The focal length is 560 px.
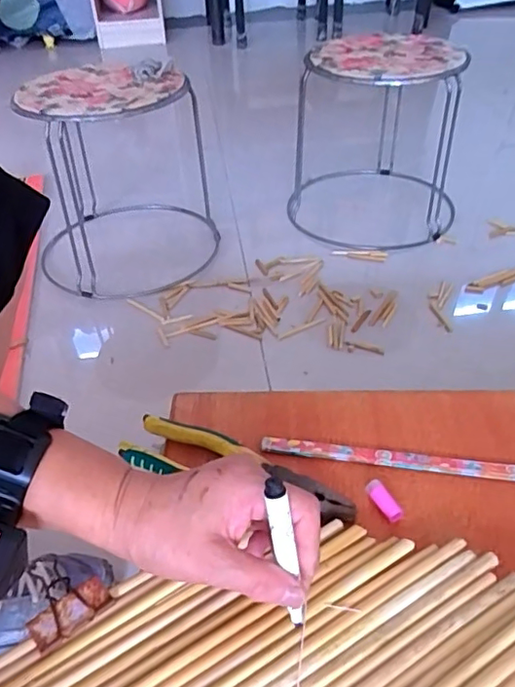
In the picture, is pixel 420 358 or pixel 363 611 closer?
pixel 363 611

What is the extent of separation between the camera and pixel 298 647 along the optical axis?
32.8 centimetres

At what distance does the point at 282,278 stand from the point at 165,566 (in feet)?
2.695

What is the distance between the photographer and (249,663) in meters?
0.324

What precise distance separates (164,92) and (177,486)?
2.607ft

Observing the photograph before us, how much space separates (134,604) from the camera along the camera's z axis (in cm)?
35.3

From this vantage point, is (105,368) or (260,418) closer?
(260,418)

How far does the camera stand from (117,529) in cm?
30.8

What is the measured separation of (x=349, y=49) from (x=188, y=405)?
90.2 centimetres

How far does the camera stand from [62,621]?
0.348 meters

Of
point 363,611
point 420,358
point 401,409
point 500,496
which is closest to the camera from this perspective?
point 363,611

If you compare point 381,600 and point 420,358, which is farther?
point 420,358

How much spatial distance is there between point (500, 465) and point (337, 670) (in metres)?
0.213

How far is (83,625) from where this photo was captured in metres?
0.346

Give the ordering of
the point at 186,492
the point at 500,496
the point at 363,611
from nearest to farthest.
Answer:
the point at 186,492 < the point at 363,611 < the point at 500,496

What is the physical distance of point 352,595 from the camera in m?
0.349

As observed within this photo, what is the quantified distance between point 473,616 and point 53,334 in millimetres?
839

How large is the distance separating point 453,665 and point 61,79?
105.6 centimetres

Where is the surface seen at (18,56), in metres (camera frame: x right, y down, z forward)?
(-1.024, -1.222, 2.435)

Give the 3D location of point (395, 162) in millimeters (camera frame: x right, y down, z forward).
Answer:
(337, -440, 1392)

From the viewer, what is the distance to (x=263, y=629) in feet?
1.100

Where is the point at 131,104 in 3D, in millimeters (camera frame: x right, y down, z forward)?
(-195, -368, 883)

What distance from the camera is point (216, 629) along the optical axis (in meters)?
0.338
